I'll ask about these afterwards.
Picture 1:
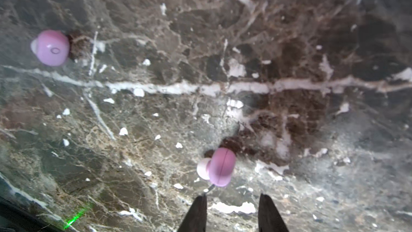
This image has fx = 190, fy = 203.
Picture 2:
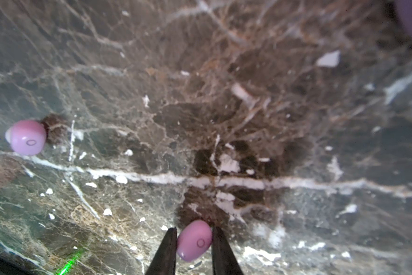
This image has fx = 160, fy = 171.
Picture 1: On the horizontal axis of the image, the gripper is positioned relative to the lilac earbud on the right.
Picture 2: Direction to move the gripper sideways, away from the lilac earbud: right.
